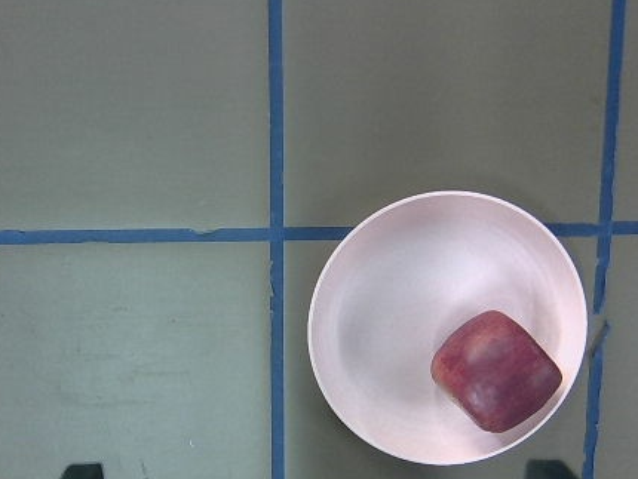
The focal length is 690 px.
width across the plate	0.196 m
